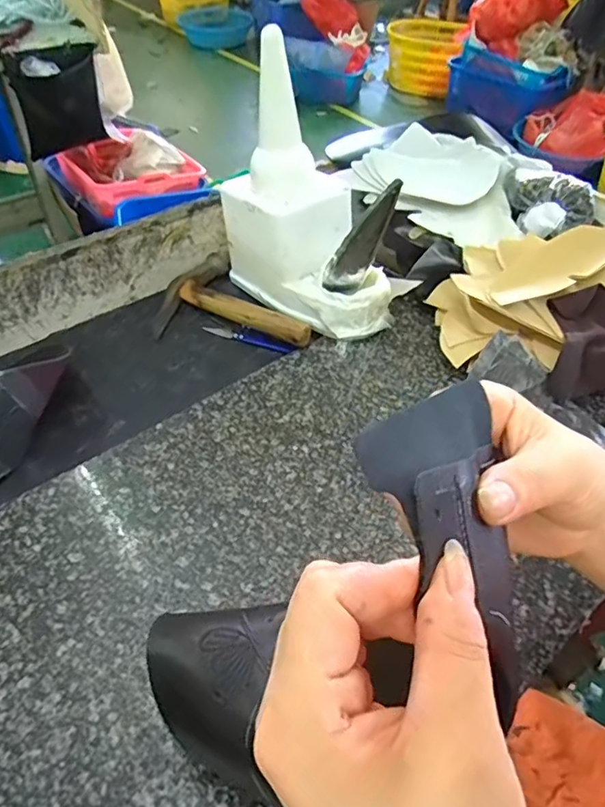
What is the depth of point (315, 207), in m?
0.50
